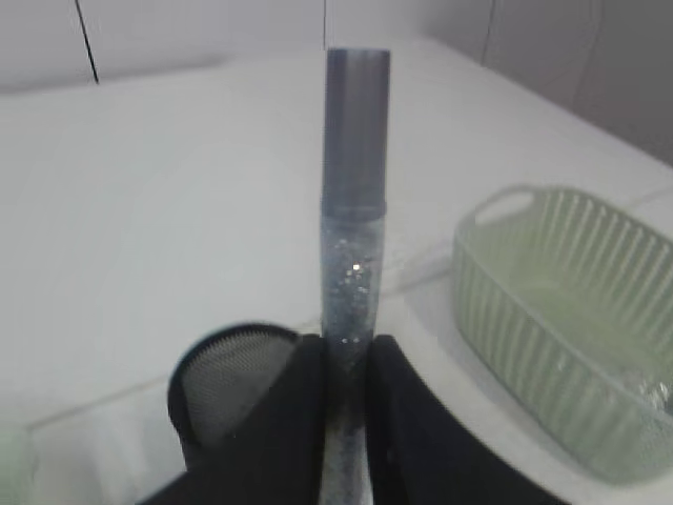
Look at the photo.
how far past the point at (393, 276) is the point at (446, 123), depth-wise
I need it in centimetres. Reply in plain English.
Around 26.6 cm deeper.
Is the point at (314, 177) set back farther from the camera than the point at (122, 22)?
No.
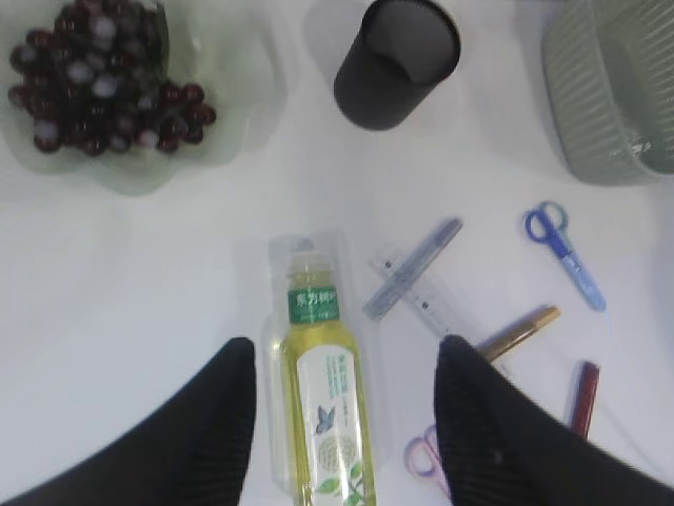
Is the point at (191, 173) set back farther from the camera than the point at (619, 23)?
No.
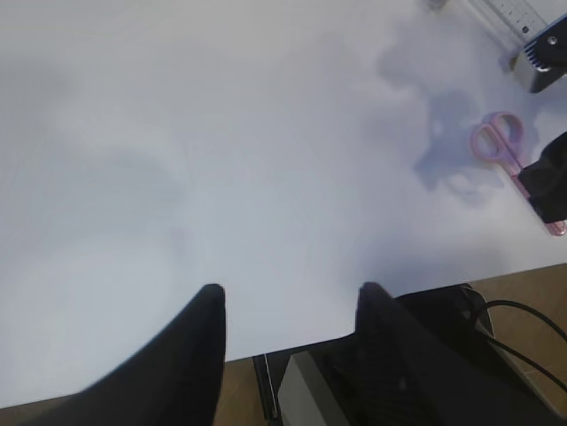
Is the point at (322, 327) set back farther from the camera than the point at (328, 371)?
No.
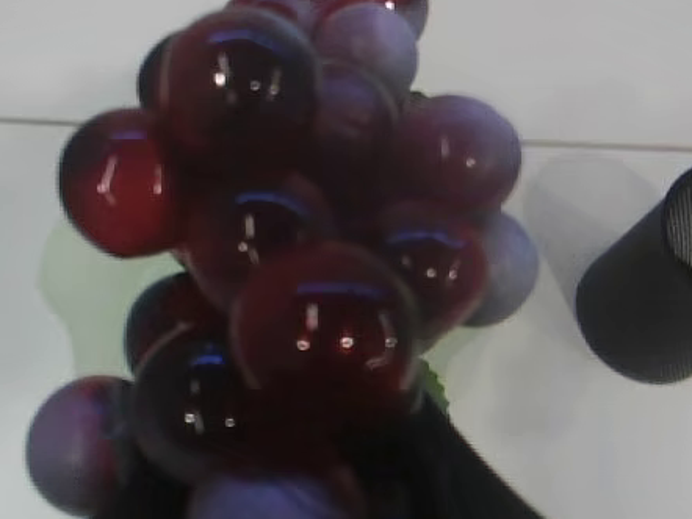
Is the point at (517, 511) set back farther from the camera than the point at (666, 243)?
No.
